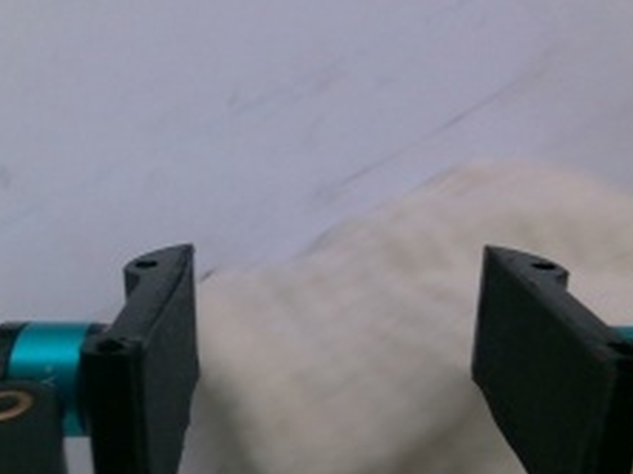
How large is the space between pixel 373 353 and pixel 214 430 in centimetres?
4.1

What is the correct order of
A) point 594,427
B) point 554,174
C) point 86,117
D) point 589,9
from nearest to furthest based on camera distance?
point 594,427
point 86,117
point 554,174
point 589,9

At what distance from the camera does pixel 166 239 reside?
147mm

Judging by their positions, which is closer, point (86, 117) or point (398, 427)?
point (398, 427)

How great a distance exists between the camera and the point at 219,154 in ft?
0.536

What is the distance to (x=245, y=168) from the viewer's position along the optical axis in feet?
0.535

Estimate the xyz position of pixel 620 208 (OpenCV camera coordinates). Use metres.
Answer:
(0.089, -0.008, 0.187)

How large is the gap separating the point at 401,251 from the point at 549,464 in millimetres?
82

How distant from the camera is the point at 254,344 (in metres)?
0.139

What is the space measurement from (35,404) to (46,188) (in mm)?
93

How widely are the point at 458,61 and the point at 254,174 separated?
8.5 cm

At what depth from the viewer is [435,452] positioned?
13.6 cm

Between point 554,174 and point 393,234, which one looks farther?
point 554,174

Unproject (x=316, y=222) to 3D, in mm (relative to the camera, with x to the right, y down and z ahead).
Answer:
(0, -3, 160)

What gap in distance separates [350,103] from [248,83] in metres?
0.030

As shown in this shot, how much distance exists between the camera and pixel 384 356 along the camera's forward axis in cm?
14.5

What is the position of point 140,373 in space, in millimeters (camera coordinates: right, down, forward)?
(-21, 16, 71)

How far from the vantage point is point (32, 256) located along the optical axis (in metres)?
0.137

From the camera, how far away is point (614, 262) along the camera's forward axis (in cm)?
17.6

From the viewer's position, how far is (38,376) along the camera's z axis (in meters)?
0.075

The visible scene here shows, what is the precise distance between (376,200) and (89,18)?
0.323 ft

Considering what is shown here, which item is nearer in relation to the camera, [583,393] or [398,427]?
[583,393]

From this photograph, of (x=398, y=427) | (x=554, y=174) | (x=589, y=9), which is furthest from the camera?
(x=589, y=9)
